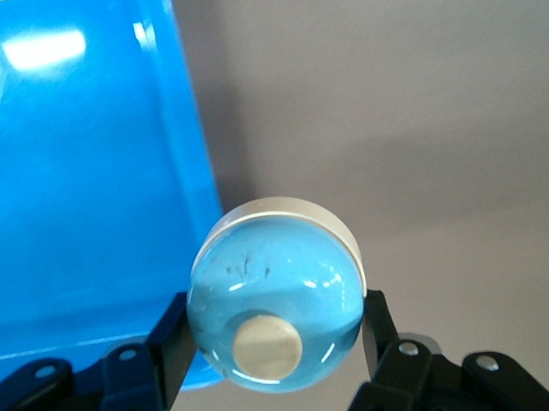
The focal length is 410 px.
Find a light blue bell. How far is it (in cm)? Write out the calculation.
Position in the image: (275, 297)
Endpoints: (261, 391), (293, 198)
Apparent size = sqrt((293 - 261)**2 + (391 - 198)**2) = 196 px
True size ~ 6.2 cm
Depth = focal length * true size / apparent size = 410 * 6.2 / 196 = 13.0 cm
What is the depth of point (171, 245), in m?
0.248
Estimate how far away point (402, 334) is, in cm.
27.0
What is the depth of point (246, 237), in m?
0.130
